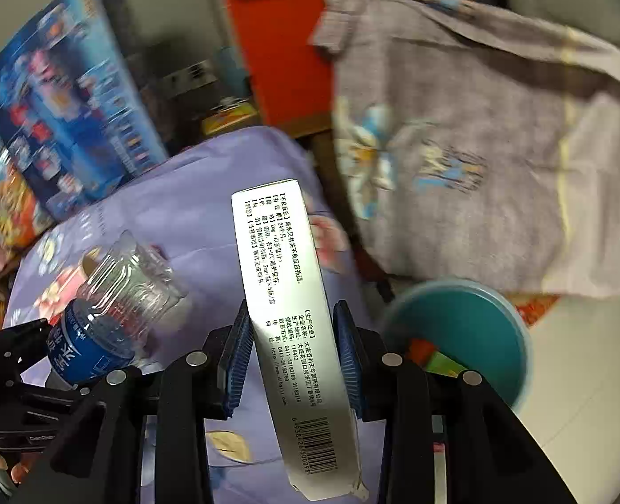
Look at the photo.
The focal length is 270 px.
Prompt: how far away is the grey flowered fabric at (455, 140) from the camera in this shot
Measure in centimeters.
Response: 42.1 cm

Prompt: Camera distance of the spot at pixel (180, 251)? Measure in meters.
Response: 0.385 m

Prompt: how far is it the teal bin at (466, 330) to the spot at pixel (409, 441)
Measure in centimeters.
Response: 40.8 cm

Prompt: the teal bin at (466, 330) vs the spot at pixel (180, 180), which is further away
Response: The spot at pixel (180, 180)

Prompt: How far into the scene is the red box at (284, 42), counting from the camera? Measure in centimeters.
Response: 44.4 cm

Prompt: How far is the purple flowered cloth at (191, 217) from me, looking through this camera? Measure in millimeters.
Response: 422 mm

